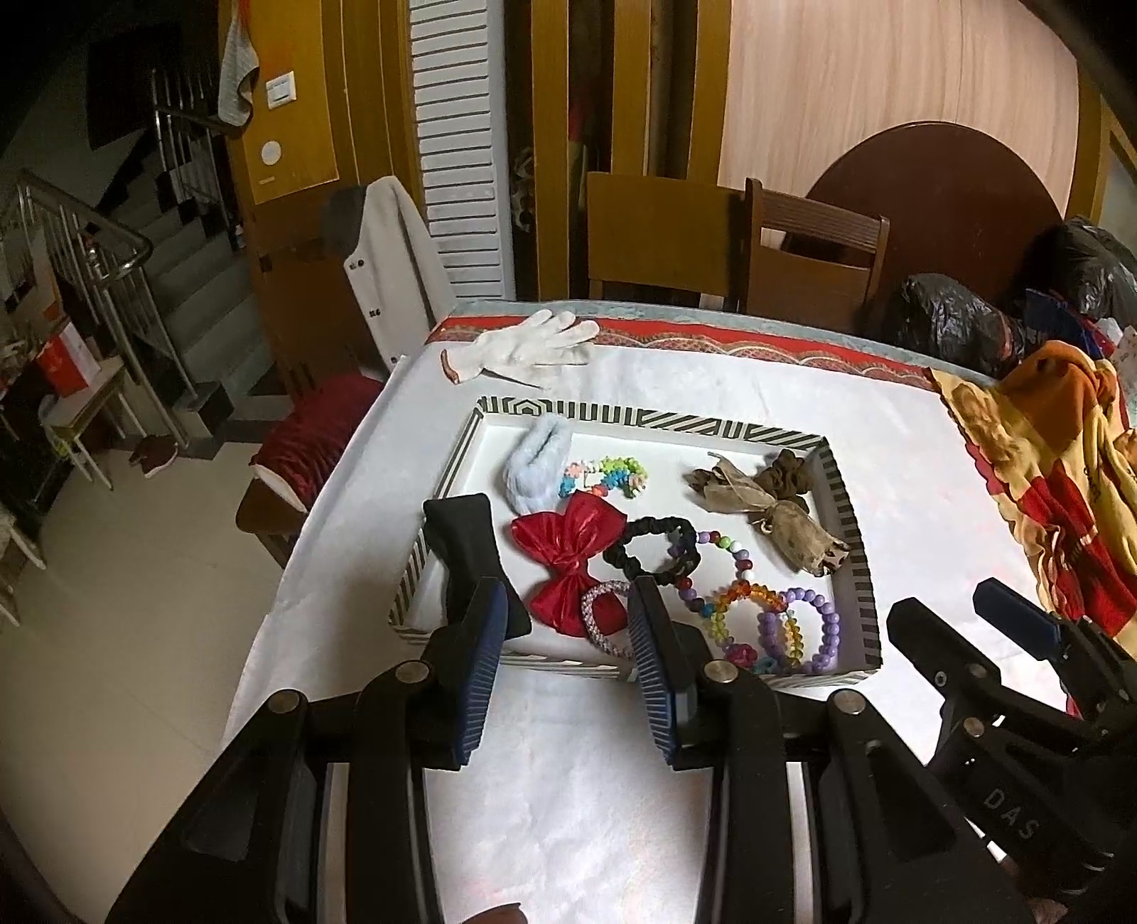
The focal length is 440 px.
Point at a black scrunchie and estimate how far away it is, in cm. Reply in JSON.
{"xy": [676, 527], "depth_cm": 32.5}
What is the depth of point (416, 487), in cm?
36.6
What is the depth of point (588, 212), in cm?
85.6
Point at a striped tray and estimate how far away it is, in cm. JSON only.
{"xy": [850, 588], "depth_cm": 27.6}
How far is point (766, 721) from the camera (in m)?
0.063
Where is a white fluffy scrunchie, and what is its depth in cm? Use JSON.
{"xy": [534, 466], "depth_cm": 31.6}
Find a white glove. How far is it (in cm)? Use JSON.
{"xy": [523, 351], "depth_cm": 48.8}
